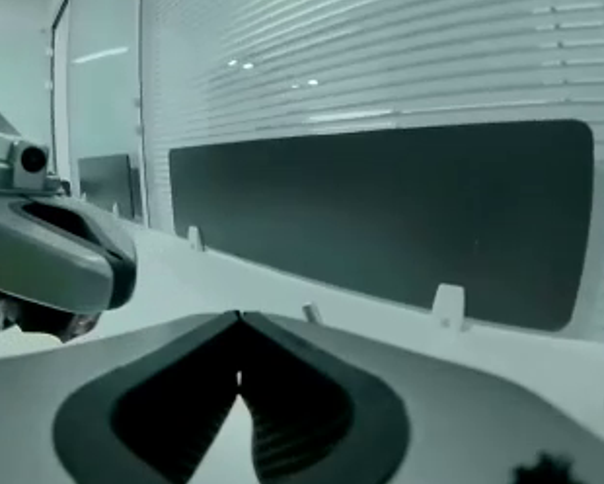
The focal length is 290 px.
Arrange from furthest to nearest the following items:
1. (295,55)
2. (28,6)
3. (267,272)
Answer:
(28,6), (267,272), (295,55)

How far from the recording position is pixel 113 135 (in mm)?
895

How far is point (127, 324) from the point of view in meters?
0.392

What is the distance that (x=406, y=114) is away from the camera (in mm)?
371

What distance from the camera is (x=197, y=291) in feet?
1.623

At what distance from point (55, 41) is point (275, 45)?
2496 millimetres

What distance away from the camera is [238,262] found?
60.1 cm

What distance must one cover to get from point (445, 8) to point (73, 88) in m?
1.765

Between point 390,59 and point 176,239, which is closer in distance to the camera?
point 390,59

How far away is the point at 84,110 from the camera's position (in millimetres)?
1069

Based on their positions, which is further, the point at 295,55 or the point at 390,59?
the point at 295,55

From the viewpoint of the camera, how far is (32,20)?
52.28 inches

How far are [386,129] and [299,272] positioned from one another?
0.902ft

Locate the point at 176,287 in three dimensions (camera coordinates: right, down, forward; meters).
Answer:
(-0.219, 0.089, 0.505)

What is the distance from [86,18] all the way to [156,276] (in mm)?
1424

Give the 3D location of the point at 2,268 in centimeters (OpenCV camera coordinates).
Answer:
(-12.5, 2.0, 9.0)

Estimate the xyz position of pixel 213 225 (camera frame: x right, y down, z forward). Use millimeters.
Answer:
(-191, -32, 623)

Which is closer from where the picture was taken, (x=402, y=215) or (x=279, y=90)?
(x=402, y=215)

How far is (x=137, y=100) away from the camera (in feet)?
2.424

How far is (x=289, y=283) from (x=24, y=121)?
8.512ft

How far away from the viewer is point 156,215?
81.1 centimetres

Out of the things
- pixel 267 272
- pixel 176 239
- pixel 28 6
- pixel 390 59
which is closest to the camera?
pixel 390 59

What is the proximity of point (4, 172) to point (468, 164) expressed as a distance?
430 millimetres
